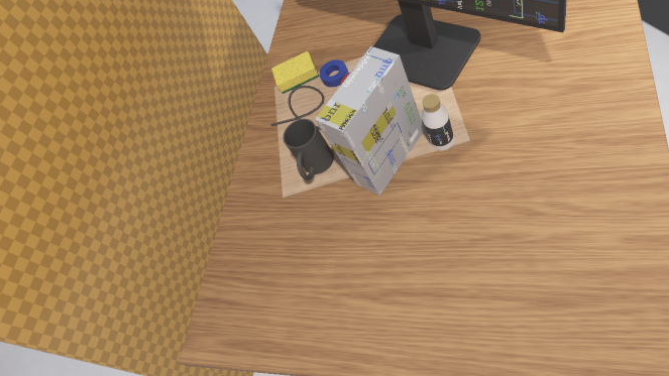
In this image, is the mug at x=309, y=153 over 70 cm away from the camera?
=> Yes
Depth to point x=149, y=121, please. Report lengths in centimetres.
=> Roughly 113.5 cm
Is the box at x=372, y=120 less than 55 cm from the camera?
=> No
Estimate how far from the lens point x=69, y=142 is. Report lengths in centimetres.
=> Roughly 94.4 cm
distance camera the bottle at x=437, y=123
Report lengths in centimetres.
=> Roughly 84.1 cm
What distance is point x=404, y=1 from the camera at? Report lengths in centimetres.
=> Roughly 93.5 cm
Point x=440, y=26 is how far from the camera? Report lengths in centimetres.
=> Roughly 105.1 cm
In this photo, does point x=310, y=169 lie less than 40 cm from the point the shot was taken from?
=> No
